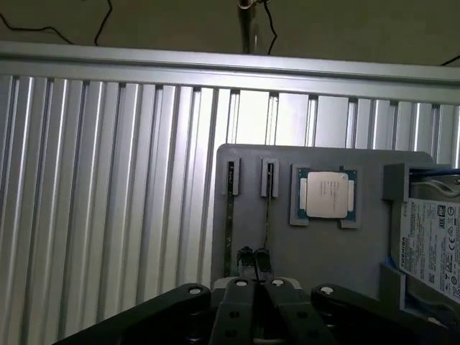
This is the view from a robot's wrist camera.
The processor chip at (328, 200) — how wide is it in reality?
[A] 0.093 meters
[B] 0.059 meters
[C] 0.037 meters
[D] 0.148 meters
[C]

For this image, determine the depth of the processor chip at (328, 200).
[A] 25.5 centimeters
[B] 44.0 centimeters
[A]

